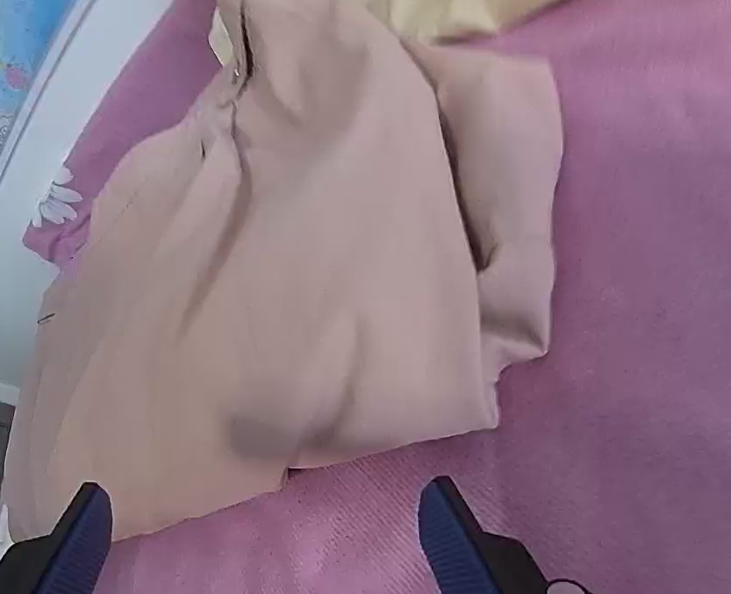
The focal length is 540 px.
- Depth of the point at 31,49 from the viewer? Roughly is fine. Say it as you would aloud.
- Four hundred fifty millimetres.
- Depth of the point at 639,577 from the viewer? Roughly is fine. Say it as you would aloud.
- Eighty-one millimetres.
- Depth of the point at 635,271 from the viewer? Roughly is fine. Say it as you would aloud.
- One hundred eight millimetres.
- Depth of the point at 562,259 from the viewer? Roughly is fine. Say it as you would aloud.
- One hundred twenty-four millimetres.
